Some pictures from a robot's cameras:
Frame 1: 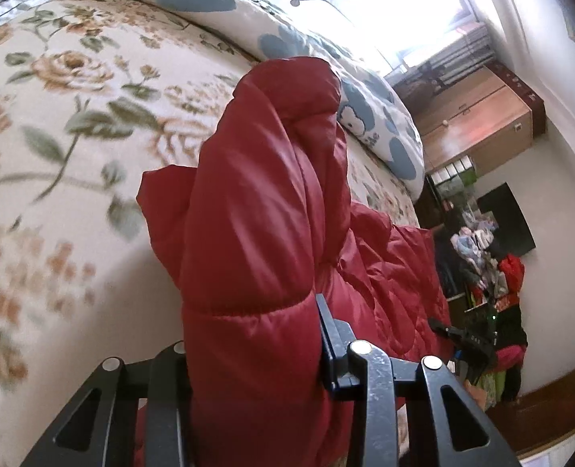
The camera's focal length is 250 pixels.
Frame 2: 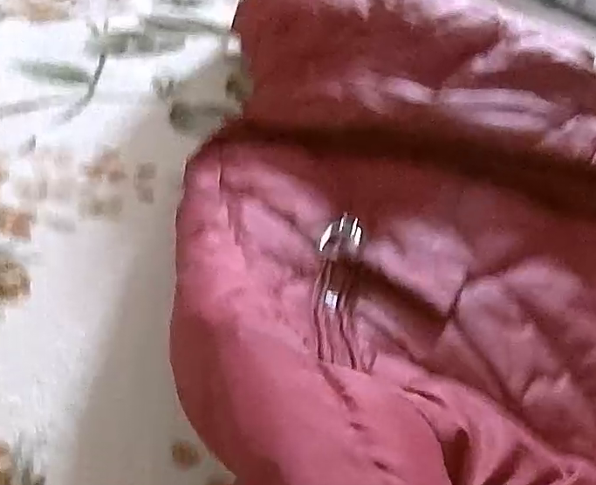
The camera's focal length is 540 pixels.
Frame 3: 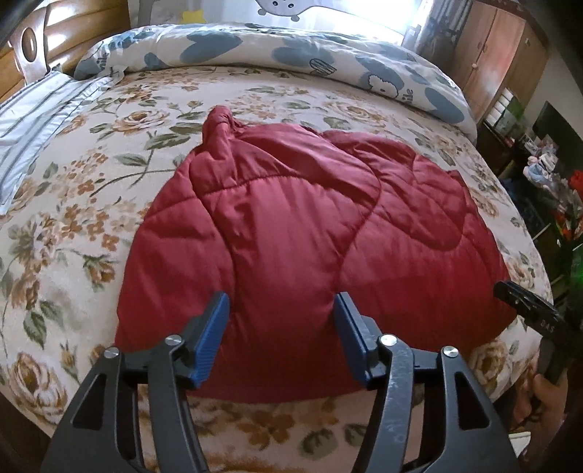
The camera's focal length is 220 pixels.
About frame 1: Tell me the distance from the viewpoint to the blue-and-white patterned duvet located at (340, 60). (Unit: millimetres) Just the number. 783
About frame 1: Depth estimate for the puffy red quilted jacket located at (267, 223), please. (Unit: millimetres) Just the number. 83
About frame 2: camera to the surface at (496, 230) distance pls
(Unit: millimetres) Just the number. 296
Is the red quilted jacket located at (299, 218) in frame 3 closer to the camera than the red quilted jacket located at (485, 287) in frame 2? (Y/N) Y
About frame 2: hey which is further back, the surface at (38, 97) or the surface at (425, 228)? surface at (38, 97)
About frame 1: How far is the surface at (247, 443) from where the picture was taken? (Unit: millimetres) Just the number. 64
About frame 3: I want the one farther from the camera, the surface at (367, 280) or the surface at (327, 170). surface at (327, 170)
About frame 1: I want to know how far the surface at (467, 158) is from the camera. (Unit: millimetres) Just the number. 1725
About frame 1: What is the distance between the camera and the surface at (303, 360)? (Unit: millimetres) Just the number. 78
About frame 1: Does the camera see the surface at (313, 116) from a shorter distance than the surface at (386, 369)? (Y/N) N
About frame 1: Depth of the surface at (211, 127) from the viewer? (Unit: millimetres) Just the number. 347
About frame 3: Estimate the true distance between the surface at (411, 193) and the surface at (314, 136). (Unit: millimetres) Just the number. 131
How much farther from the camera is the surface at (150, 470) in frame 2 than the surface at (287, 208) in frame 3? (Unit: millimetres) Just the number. 28
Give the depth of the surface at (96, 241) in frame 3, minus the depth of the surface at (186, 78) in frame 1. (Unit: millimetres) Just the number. -133
